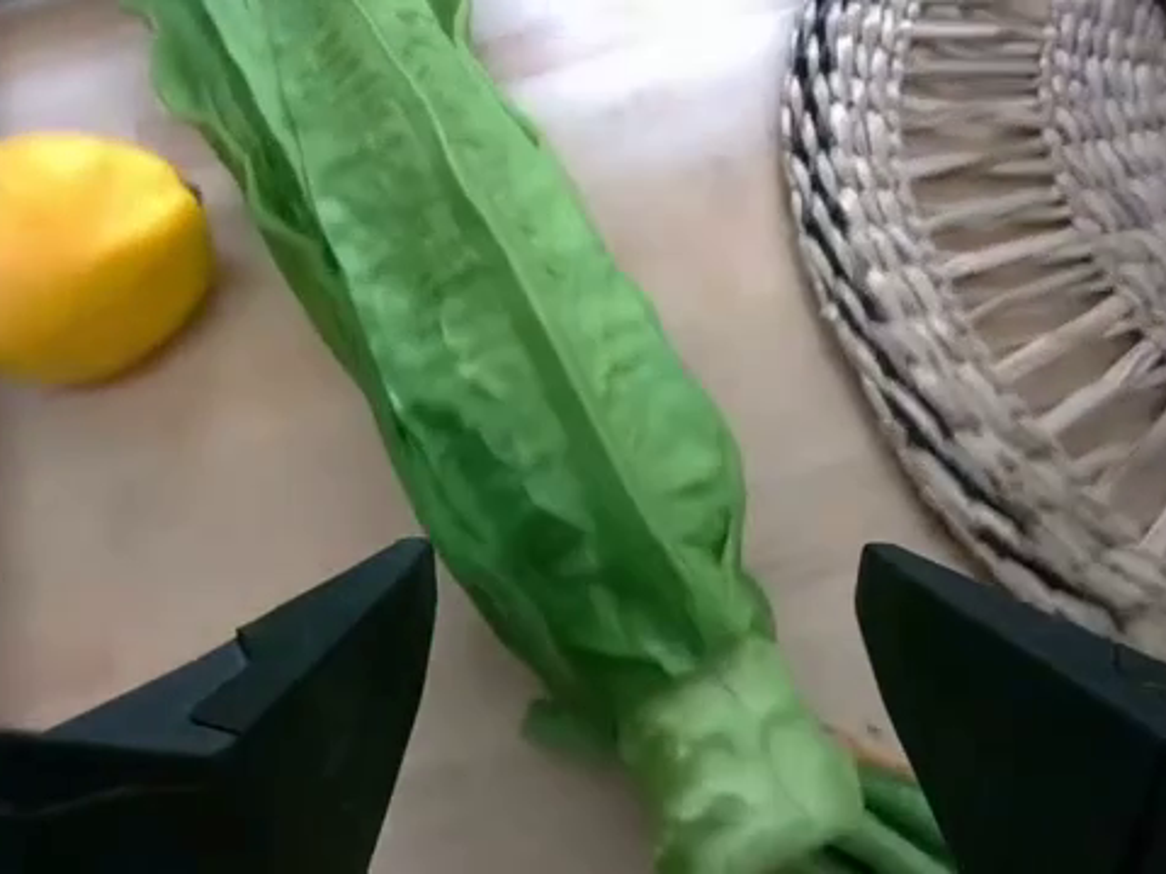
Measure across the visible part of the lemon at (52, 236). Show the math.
Physical span ≈ 5.7 cm
Opposite edges: (52, 132), (52, 384)
Span in pixels = 384 - 132 = 252 px
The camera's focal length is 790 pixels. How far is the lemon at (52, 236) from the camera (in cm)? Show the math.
Distance from the camera = focal length · physical span / span in pixels = 790 · 5.7 / 252 = 17.9 cm
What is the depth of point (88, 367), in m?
0.184
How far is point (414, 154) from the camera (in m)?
0.142
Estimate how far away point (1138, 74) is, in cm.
20.6
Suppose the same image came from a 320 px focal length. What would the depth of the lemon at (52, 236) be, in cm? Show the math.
Distance from the camera = focal length · physical span / span in pixels = 320 · 5.7 / 252 = 7.2 cm
